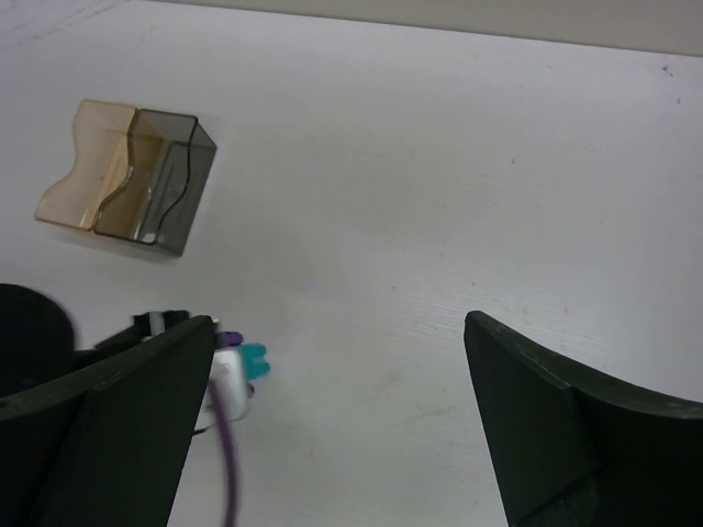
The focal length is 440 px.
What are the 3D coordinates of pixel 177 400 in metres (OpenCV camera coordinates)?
(-0.049, 0.037, 0.119)

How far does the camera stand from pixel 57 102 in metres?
0.61

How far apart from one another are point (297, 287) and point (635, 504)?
45.2 cm

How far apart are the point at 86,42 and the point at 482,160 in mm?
591

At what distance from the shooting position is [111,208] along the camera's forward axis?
1.630 feet

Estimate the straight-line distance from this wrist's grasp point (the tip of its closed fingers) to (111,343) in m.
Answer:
0.21

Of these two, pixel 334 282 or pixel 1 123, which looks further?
pixel 1 123

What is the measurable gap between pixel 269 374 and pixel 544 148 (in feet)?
1.34

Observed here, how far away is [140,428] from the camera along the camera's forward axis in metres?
0.10

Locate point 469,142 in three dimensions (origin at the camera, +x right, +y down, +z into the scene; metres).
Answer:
(0.138, -0.148, 0.516)

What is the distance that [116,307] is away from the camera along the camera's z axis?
0.52 meters

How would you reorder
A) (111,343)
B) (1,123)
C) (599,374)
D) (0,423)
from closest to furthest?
(0,423) → (599,374) → (111,343) → (1,123)

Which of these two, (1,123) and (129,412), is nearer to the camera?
(129,412)

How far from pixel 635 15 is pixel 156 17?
24.31 inches

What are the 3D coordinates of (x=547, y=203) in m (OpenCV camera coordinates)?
(0.219, -0.071, 0.488)

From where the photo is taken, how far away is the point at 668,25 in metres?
0.47

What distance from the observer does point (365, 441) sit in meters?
0.46

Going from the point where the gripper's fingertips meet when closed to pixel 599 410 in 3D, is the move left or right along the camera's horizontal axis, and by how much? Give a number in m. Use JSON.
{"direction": "right", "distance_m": 0.044}

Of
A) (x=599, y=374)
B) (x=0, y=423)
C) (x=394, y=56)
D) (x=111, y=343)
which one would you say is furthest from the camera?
(x=394, y=56)

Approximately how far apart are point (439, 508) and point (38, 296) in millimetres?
401

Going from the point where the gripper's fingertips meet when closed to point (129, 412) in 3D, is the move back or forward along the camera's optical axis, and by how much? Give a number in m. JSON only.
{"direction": "back", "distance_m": 0.055}

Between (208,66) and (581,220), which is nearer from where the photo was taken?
(581,220)

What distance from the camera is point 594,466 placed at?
0.07 meters

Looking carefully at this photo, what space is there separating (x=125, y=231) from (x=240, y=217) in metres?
0.14

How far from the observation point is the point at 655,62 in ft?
1.67

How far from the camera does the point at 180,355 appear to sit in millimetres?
121

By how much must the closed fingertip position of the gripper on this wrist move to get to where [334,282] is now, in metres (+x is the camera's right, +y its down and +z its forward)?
(-0.017, -0.001, 0.348)
